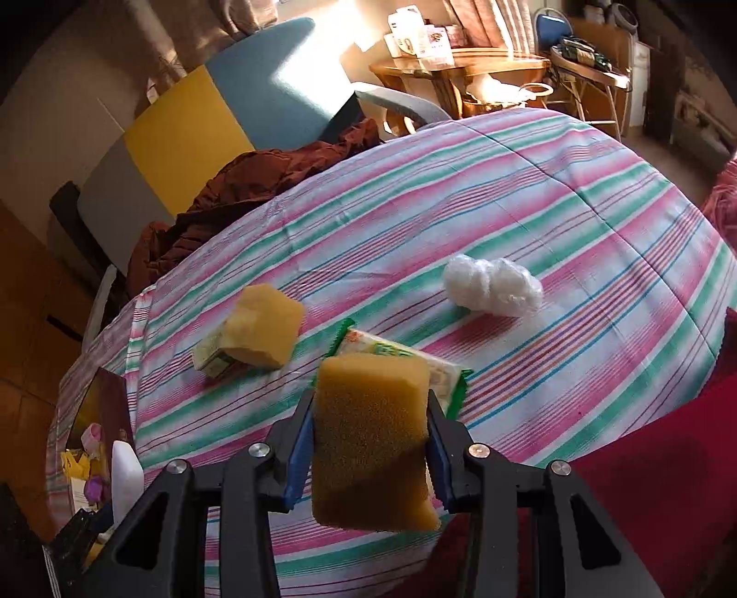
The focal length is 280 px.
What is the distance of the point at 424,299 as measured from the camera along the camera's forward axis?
239 mm

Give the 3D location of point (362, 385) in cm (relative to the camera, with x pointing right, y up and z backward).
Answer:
(-0.2, -2.3, -10.2)

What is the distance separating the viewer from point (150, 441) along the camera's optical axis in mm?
254

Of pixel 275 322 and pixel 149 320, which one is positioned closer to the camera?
pixel 275 322

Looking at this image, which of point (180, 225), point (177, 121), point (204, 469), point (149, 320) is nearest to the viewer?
point (204, 469)

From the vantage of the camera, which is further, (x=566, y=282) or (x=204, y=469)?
(x=566, y=282)

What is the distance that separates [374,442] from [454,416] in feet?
0.319

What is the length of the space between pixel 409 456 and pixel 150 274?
70.7 cm

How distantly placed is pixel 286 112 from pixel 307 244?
71.2cm

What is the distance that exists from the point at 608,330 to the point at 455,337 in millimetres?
135

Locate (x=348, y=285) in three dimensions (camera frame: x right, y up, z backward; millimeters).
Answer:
(-18, 36, -274)

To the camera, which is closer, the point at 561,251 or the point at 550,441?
the point at 550,441

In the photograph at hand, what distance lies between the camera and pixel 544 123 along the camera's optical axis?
325 millimetres

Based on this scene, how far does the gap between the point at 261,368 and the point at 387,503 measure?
198 millimetres

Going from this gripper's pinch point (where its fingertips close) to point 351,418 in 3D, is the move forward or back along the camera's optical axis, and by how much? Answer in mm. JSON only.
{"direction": "back", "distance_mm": 28}

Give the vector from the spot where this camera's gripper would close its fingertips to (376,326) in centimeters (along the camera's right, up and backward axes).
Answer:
(0.7, 3.3, -11.2)

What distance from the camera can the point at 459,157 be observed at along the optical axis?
328 millimetres

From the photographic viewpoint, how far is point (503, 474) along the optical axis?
2.53 inches

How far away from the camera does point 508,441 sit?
161 mm

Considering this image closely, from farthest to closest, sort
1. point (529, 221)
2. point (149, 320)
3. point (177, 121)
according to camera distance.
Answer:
point (177, 121)
point (149, 320)
point (529, 221)

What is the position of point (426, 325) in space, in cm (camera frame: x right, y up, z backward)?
(4.8, -0.3, -22.7)

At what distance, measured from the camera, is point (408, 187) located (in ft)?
1.052

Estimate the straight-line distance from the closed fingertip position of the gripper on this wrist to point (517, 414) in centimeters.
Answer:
11.2

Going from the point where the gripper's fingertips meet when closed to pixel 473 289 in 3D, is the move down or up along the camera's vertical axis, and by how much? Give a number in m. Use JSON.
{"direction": "up", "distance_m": 0.060}

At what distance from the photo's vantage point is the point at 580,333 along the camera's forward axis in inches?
6.96

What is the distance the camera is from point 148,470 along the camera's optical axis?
23.4 cm

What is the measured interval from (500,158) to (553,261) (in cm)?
18.9
